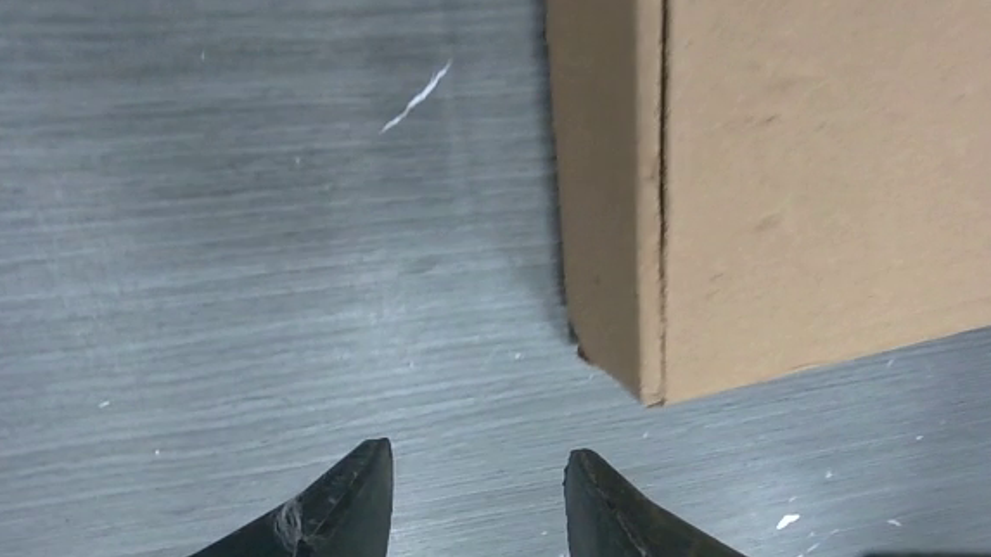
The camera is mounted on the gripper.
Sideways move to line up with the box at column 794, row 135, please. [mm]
right by 69 millimetres

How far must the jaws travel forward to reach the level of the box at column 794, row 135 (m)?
0.050 metres

